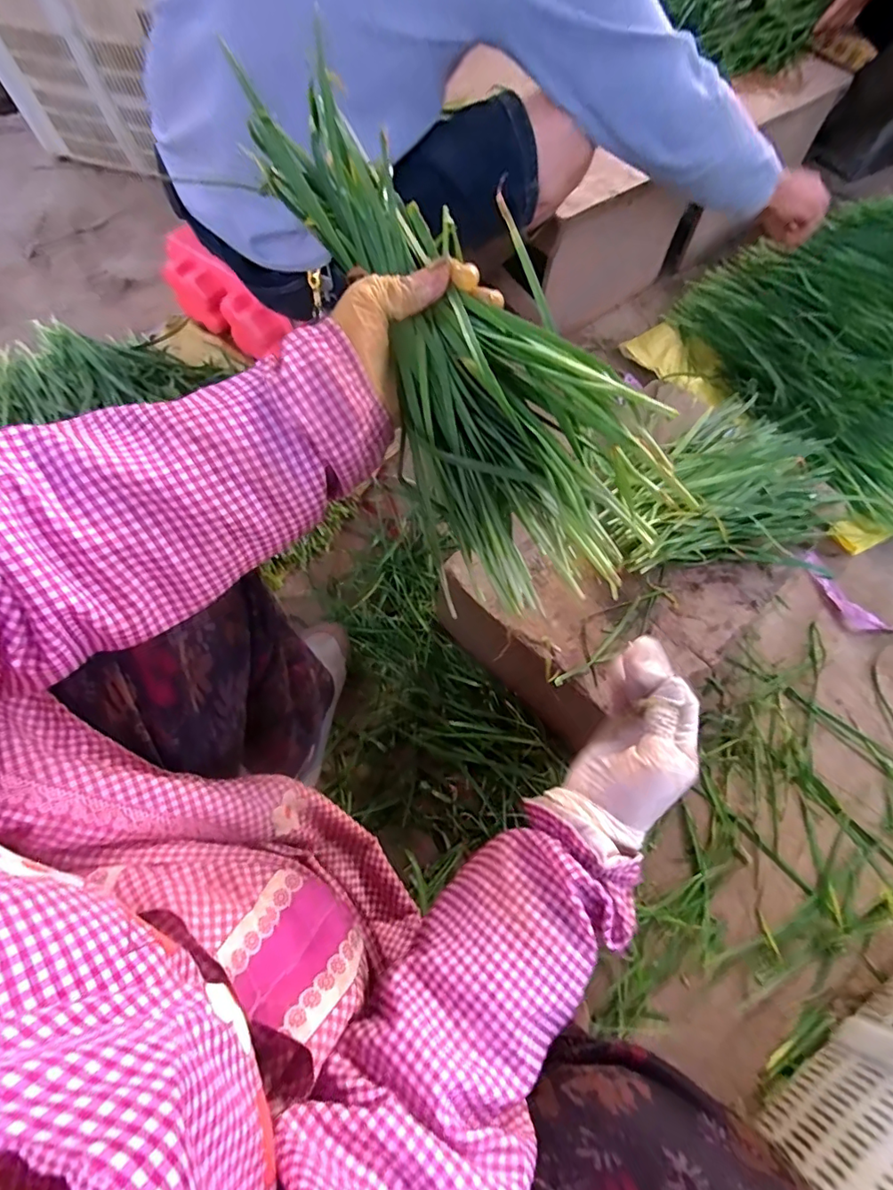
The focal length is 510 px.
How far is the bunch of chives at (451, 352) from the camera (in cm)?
31.5
